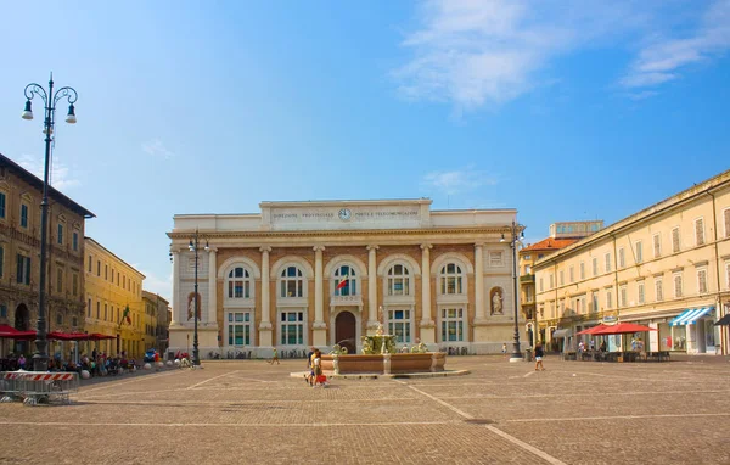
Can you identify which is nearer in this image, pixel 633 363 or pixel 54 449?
pixel 54 449

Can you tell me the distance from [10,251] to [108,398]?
21.2m

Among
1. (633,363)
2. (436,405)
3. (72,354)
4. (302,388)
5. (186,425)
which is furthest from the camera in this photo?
(72,354)

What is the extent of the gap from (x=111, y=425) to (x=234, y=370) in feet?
92.9

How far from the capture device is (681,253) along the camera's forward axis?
4800cm

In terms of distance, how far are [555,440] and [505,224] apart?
57.6 metres

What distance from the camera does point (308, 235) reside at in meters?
68.7

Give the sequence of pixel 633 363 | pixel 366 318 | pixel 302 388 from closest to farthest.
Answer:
pixel 302 388
pixel 633 363
pixel 366 318

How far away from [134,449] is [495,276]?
193ft

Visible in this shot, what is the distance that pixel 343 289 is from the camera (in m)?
68.5

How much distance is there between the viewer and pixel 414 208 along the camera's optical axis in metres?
69.7

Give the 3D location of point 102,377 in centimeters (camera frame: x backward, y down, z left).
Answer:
(-3766, 716, 1290)

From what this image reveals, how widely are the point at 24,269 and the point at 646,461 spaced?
39529 millimetres

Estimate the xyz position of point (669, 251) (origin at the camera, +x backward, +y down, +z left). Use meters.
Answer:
(-49.91, 1.23, -19.88)

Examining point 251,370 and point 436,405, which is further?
point 251,370

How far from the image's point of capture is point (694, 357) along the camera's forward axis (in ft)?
143

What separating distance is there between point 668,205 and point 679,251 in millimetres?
3216

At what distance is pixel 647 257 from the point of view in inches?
2109

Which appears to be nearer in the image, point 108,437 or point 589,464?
point 589,464

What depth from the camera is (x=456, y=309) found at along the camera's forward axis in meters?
68.9

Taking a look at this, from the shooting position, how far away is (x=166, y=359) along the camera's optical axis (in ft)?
200

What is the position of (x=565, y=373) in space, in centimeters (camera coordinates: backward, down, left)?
(-3244, 596, -849)

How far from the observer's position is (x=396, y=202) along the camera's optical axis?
69438mm
